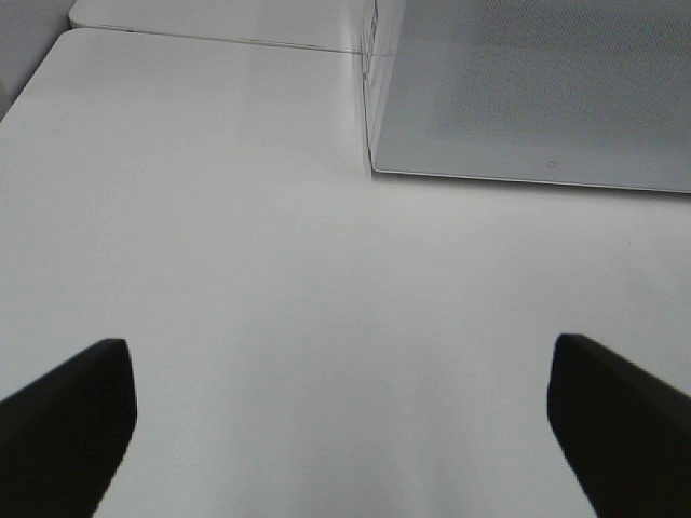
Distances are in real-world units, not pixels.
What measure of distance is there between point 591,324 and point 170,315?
311 millimetres

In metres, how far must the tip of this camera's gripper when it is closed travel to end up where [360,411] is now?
0.239

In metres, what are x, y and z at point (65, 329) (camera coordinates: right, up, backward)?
(-0.190, -0.064, -0.367)

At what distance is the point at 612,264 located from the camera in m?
0.447

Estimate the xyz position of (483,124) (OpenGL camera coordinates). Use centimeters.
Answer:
(11.6, 9.2, -44.5)

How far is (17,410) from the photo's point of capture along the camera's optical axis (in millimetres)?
86

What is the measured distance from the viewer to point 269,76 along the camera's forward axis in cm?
60.4

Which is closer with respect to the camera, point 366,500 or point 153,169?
point 366,500

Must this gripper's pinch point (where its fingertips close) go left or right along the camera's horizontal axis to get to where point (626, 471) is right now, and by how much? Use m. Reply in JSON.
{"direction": "right", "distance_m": 0.050}

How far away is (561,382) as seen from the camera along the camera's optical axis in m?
0.116

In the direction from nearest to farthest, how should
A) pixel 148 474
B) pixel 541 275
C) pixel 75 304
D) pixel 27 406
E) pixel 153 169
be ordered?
1. pixel 27 406
2. pixel 148 474
3. pixel 75 304
4. pixel 541 275
5. pixel 153 169

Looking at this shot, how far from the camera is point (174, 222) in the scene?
44.3 centimetres

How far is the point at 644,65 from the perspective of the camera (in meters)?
0.403

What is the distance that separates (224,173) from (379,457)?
28.4cm

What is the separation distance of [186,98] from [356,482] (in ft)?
1.374

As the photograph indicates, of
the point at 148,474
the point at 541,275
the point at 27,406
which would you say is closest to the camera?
the point at 27,406

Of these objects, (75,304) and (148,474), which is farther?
(75,304)

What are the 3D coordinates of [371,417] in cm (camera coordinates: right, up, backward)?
(1.8, -11.7, -34.3)

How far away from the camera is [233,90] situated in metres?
0.581

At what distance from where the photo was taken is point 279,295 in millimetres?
402

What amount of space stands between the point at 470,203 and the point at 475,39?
0.488ft

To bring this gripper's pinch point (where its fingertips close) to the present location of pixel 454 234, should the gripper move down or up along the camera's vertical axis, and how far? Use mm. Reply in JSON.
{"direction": "up", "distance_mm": 32}

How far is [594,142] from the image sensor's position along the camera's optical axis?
459 millimetres

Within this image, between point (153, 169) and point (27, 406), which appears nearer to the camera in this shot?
point (27, 406)

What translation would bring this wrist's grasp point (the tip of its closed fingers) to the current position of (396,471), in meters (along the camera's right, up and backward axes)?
(0.032, -0.110, -0.201)

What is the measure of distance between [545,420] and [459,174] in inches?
8.77
